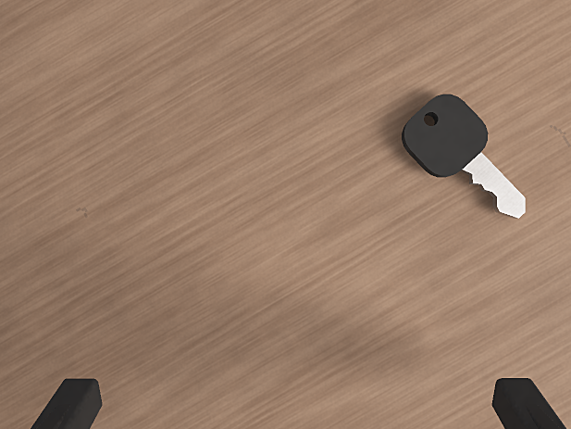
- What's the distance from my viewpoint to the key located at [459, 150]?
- roughly 131 mm
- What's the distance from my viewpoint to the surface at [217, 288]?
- roughly 135 mm
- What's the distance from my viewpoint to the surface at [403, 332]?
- roughly 133 mm
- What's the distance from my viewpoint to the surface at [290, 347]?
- roughly 134 mm
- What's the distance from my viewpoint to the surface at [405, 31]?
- roughly 137 mm
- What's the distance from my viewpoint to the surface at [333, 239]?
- roughly 135 mm
